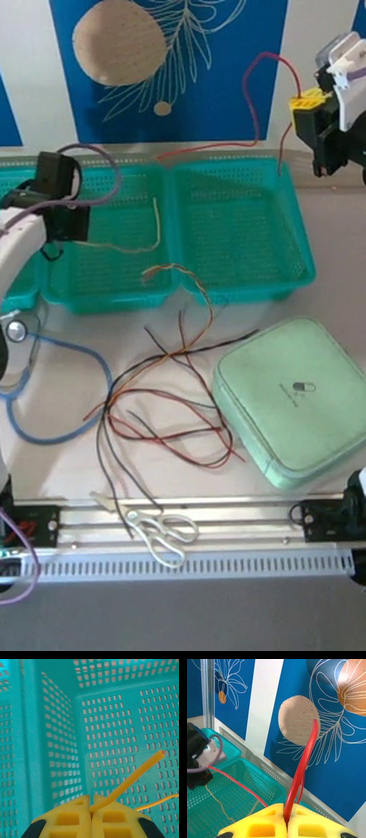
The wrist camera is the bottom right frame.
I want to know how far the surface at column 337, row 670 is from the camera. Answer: 438 millimetres
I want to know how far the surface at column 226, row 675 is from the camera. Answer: 753 millimetres
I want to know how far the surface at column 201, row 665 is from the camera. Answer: 777 millimetres
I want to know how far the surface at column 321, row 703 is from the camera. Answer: 498 millimetres
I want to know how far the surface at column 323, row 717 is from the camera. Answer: 509 millimetres
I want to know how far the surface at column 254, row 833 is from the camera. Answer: 73 millimetres
